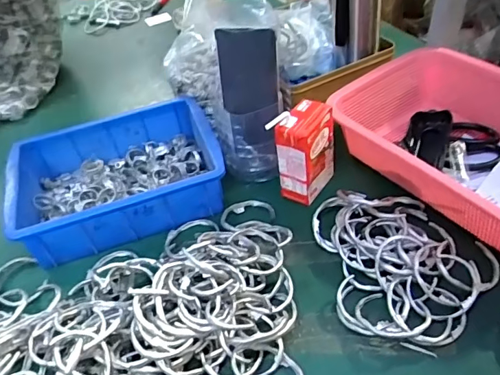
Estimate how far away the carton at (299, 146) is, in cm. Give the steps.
Edges: (295, 106), (316, 197)
Actual size ≈ 11.2 cm
Size in pixels = √((316 - 295)² + (197 - 106)²) = 93 px
Focal length ≈ 450 px
Depth = focal length × actual size / size in pixels = 450 × 11.2 / 93 = 54.2 cm
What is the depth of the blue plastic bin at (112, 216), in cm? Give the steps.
Edges: (3, 213), (221, 150)
Actual size ≈ 28.7 cm
Size in pixels = √((221 - 3)² + (213 - 150)²) = 227 px
Depth = focal length × actual size / size in pixels = 450 × 28.7 / 227 = 56.9 cm
